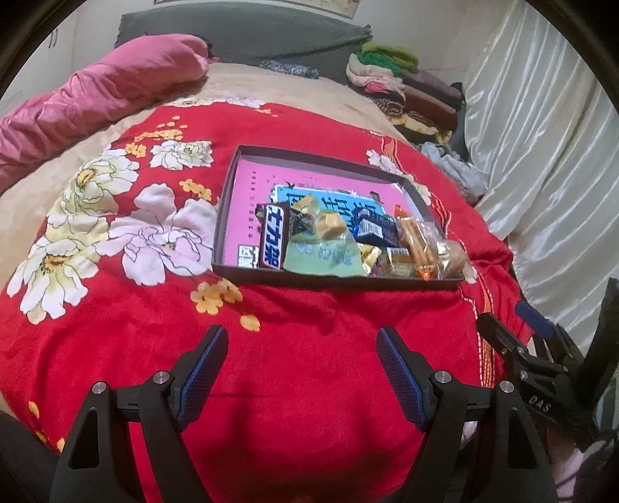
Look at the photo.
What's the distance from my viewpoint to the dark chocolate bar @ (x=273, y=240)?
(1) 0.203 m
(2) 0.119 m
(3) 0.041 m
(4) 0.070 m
1
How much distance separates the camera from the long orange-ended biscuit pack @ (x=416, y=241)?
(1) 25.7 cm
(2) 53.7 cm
1
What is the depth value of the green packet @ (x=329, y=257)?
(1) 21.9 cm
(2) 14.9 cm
1
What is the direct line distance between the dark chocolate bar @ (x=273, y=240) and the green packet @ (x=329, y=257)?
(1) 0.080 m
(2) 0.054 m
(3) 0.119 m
2
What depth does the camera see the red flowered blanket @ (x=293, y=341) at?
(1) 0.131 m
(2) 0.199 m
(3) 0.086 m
2
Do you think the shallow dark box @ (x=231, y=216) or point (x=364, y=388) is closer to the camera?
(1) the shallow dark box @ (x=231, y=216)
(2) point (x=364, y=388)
2
